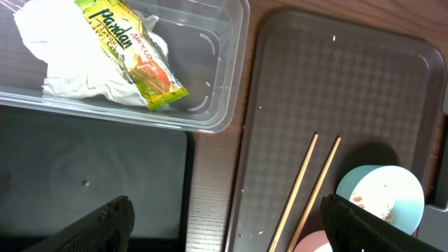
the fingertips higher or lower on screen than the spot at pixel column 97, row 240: higher
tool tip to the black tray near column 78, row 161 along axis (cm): 16.6
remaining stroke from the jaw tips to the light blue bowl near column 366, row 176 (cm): 18.4
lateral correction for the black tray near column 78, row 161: left
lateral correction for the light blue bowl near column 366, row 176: right
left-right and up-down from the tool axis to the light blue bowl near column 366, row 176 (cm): right by 19.8 and down by 13.0
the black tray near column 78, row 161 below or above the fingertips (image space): above
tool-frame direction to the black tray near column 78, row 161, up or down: down
